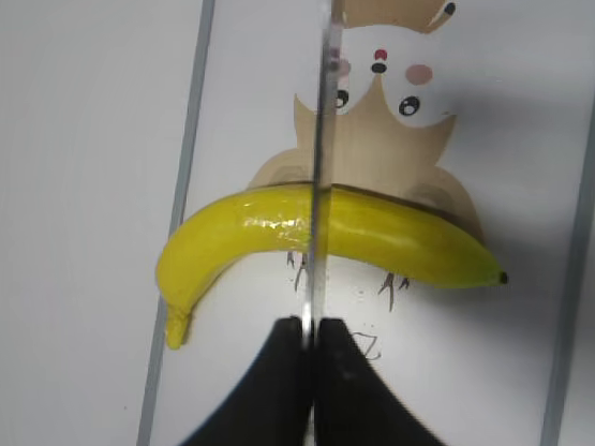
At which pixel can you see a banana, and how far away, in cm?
(383, 235), 24.5 cm

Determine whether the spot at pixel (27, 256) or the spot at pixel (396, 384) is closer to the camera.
The spot at pixel (396, 384) is in front.

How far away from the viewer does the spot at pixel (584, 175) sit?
It's about 24.6 cm away.

